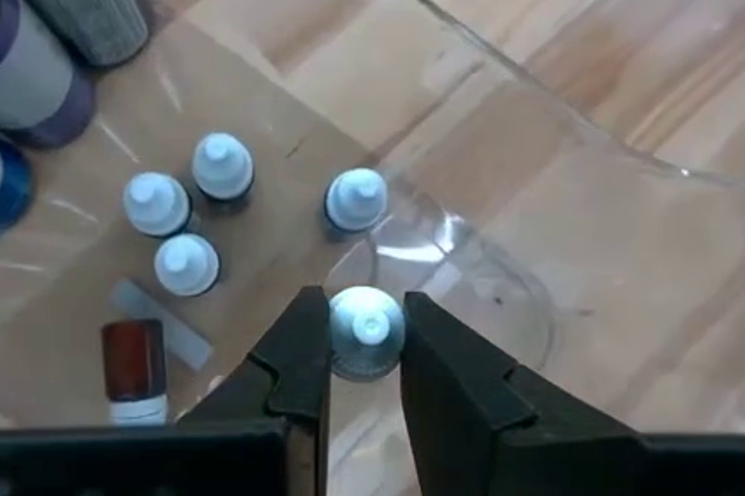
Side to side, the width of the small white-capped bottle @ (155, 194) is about 0.7 inches.
